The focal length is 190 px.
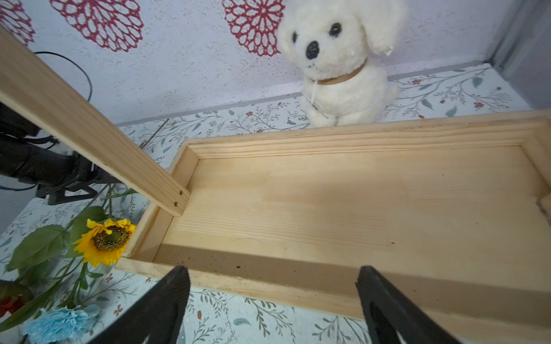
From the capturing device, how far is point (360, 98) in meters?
0.304

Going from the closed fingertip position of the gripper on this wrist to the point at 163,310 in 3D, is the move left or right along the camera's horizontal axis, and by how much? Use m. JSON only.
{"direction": "left", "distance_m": 0.044}

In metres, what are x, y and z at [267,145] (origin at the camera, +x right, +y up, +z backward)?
(-0.010, 0.040, -0.359)

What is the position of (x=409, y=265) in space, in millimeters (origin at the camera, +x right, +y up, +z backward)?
(162, -108, -229)

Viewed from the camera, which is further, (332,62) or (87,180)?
(87,180)

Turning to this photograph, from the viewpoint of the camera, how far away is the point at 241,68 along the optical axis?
0.500 metres

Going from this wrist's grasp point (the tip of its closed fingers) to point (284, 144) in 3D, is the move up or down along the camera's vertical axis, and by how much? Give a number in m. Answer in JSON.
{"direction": "up", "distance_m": 0.092}

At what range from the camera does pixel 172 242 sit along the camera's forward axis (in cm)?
33.3

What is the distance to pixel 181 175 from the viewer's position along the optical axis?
1.259ft

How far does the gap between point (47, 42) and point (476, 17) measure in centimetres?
98.0

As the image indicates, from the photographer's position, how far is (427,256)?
0.230 metres

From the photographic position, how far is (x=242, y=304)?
257 millimetres

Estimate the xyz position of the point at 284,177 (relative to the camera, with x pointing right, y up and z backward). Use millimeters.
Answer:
(20, -15, -346)

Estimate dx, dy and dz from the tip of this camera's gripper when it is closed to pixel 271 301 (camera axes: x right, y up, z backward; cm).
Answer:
(-0.2, -8.3, -11.1)

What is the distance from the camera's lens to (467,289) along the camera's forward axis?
0.676 ft

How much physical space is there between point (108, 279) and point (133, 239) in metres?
0.106

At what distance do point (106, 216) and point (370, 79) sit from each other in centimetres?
54.0

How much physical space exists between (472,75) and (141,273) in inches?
25.44

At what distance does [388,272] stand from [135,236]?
0.362 metres

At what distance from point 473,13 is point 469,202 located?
357mm

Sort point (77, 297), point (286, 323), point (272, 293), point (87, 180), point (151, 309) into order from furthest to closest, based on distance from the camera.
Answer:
point (87, 180) > point (77, 297) > point (286, 323) > point (272, 293) > point (151, 309)

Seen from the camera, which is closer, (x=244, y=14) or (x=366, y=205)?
(x=366, y=205)

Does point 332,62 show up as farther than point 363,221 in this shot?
No

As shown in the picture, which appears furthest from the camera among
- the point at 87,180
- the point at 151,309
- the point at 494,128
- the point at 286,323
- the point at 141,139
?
the point at 141,139

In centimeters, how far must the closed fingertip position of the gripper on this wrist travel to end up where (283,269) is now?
18.5

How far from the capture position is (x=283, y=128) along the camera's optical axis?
0.428 metres

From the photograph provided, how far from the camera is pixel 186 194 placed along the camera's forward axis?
372 millimetres
